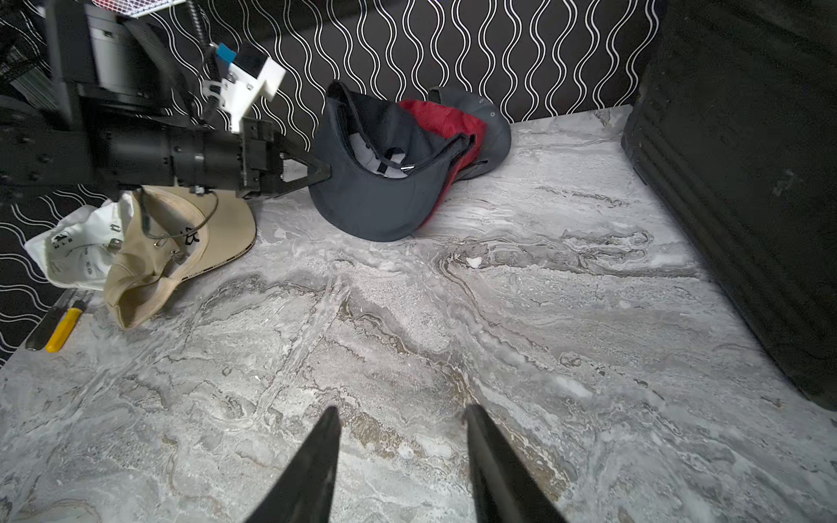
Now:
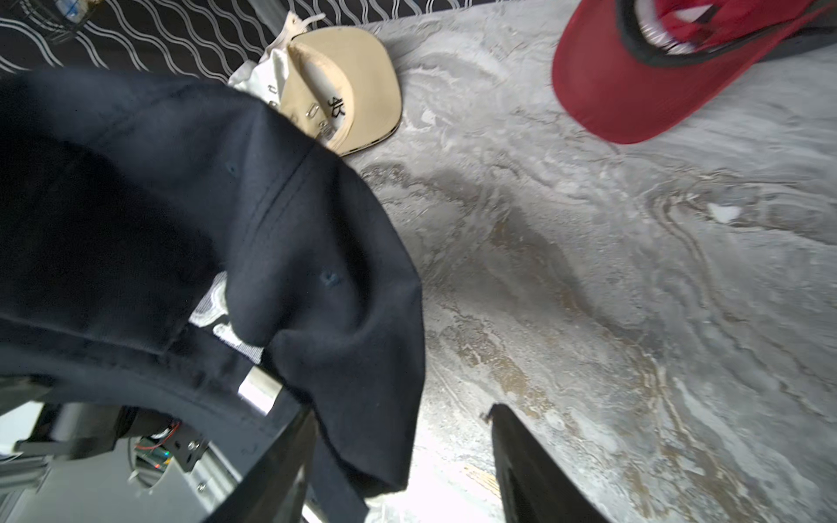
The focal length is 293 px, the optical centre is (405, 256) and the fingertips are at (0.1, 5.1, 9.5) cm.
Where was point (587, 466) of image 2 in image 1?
[435, 480]
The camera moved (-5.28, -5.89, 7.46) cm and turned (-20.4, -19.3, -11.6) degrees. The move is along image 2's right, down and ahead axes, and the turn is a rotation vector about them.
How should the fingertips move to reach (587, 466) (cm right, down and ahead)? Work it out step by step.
In image 1: (435, 480)
Lens distortion: small
Corrected for the turn = (435, 480) rotated by (20.4, 19.3, 11.6) degrees = (495, 364)
Shift in y = 364 − 466 = -102 px
Pixels from centre = 364 − 256 = 108 px
Depth = (focal length × move down − pixels from centre × move ahead) / shift = (293 × (-5.89) − 108 × 7.46) / (-102) = (-1725.77 − 805.68) / (-102) = -2531.45 / (-102) = 24.8 cm
Right of the camera ≈ 15.4 cm
Down from the camera ≈ 16.7 cm
Offset = (right, down, depth) − fingertips = (15.4, 16.7, 24.8) − (0.1, 5.1, 9.5) = (15.3, 11.6, 15.3) cm
Would closing now pinch that exact spot? no
